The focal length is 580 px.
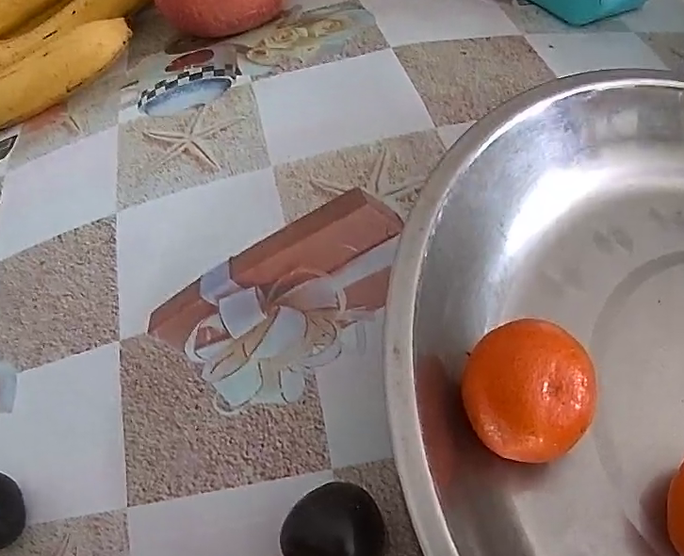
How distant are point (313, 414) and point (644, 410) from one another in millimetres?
102

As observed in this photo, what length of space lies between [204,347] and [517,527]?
112 mm

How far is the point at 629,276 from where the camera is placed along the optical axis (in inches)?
7.03

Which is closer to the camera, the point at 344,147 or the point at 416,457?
the point at 416,457

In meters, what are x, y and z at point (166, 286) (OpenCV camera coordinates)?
(-0.062, 0.002, 0.202)

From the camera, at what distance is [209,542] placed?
15.0 centimetres

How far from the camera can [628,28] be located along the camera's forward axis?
0.851 ft

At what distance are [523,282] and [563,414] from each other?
0.06 m

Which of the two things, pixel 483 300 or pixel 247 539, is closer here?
pixel 247 539

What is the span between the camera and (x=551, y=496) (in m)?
0.14

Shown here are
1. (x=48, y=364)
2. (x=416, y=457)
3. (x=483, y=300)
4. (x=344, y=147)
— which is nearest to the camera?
(x=416, y=457)

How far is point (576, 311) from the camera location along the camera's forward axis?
0.17m

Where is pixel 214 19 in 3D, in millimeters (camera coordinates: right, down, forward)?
(-56, -136, 271)

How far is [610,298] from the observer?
175mm

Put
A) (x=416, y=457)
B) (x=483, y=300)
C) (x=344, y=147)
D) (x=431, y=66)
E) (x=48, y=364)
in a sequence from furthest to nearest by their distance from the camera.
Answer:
(x=431, y=66), (x=344, y=147), (x=48, y=364), (x=483, y=300), (x=416, y=457)

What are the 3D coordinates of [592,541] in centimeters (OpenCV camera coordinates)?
(7.1, 6.5, 13.5)

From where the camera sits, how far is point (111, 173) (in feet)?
0.79

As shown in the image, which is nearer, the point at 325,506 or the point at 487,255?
the point at 325,506

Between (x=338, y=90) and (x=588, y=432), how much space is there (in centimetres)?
16.9

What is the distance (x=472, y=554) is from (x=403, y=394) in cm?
4.0

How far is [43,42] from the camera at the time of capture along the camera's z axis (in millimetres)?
292

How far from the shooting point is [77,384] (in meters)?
0.19

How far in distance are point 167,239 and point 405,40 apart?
0.487 feet
